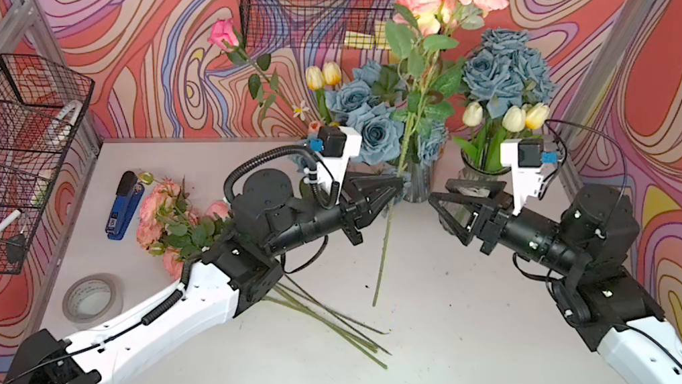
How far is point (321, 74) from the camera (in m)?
0.92
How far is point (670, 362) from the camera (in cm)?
48.3
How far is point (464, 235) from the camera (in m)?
0.63
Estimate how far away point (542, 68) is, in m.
0.82
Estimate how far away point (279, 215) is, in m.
0.55
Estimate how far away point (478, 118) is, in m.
0.86
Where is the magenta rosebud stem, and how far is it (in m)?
(223, 32), 0.834 m
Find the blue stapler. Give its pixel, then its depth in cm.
(129, 191), 108.2 cm
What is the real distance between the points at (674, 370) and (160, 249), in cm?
80.7
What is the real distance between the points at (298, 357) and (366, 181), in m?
0.41
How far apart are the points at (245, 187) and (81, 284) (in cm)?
54.7
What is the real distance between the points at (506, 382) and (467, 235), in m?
0.40
